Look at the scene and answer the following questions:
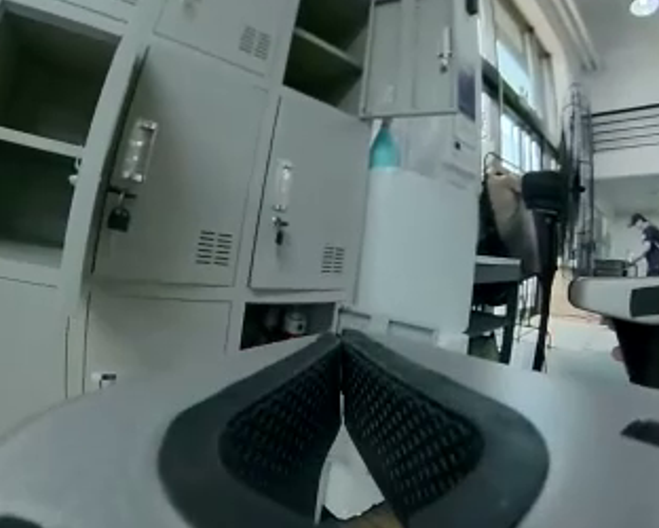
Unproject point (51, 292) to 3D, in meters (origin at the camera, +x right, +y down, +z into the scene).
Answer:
(-0.446, 0.072, 0.438)

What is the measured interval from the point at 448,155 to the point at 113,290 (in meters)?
1.826

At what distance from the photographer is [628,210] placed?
4.914 m

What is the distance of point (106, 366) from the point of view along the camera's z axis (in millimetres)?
510

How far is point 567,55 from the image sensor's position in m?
4.289

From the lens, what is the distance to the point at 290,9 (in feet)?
1.958

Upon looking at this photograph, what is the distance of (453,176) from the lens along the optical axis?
1828 mm

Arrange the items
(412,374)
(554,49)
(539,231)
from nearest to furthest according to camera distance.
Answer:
(412,374) < (539,231) < (554,49)

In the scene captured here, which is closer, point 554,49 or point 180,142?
point 180,142

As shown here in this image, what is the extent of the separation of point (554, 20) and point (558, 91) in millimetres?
1297

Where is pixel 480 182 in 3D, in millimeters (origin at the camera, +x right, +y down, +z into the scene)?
(1060, -529, 2061)

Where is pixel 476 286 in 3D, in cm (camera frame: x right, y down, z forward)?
(87.3, 15.9, 186.6)

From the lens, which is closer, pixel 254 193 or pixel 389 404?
pixel 389 404

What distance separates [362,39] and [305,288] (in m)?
0.798

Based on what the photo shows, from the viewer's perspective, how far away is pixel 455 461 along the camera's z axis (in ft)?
0.227

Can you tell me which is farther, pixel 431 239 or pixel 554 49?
pixel 554 49

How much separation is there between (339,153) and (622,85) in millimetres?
7193

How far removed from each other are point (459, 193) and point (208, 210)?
0.797 m

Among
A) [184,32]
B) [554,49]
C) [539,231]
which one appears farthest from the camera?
[554,49]

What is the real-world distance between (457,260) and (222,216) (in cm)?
76.7

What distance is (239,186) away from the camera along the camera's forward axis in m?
0.605

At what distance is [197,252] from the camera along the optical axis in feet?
1.886

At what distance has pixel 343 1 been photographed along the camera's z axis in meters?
0.764
